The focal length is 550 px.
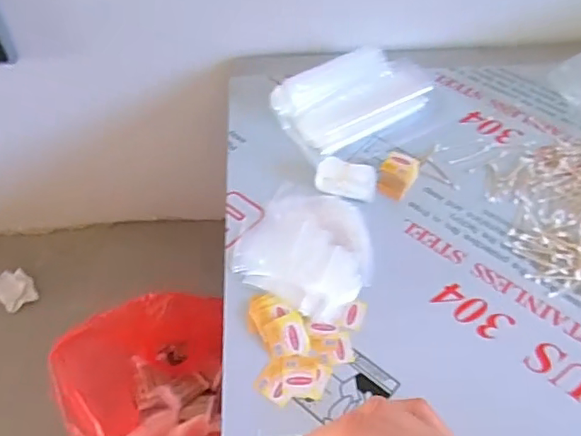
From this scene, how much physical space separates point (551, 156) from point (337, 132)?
33.1 cm

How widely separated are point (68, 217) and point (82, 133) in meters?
0.237

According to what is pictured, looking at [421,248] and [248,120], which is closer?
[421,248]

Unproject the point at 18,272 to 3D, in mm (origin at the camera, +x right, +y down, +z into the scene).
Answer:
(-608, 123, 1275)

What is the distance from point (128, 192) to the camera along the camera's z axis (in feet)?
4.894

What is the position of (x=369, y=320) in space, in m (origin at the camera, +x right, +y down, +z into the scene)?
(0.096, 0.124, 0.668)

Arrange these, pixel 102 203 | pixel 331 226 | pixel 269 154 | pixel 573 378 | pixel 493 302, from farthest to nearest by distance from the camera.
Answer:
pixel 102 203
pixel 269 154
pixel 331 226
pixel 493 302
pixel 573 378

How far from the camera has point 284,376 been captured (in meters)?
0.625

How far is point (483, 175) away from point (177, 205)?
89.9 centimetres

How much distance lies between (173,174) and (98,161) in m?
0.207

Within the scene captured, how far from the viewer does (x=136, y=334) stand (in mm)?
1025

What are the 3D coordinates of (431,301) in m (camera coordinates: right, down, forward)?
(0.176, 0.105, 0.681)

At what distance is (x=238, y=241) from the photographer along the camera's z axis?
2.466 ft

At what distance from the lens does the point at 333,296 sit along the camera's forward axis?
0.675m

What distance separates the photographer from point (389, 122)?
0.891m

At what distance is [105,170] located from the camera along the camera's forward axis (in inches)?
58.96

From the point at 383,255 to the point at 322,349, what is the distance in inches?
5.94

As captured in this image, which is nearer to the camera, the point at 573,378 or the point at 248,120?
the point at 573,378

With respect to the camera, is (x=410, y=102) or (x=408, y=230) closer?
(x=408, y=230)

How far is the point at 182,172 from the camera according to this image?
1.487 metres

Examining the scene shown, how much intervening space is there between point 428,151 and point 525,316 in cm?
29.9

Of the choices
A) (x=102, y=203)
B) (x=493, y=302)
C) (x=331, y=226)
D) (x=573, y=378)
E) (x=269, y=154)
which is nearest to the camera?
(x=573, y=378)

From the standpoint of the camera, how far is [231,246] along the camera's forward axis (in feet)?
2.455
